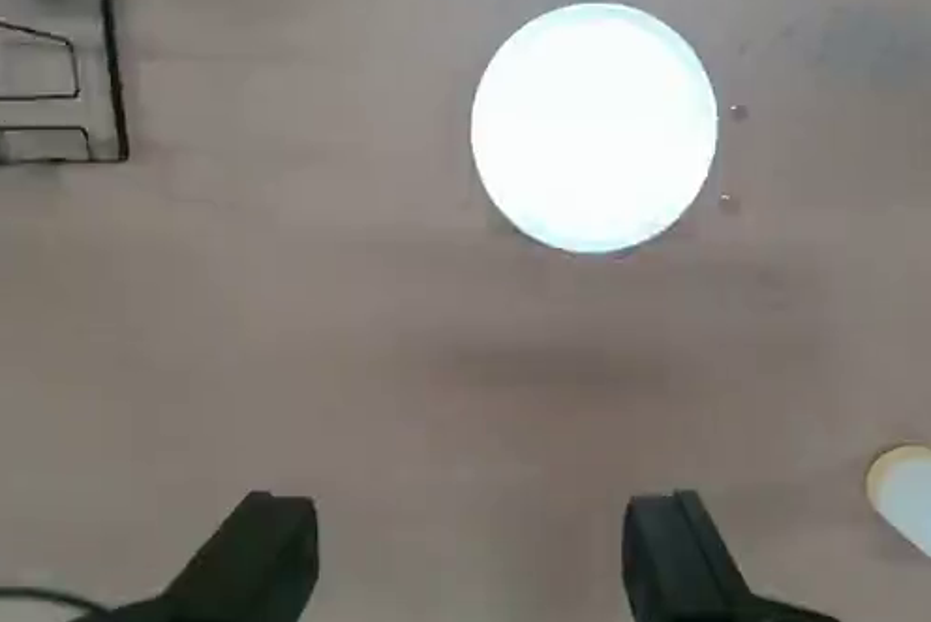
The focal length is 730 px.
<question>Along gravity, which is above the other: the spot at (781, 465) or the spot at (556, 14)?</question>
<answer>spot at (556, 14)</answer>
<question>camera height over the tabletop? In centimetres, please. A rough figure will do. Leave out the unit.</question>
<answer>58</answer>
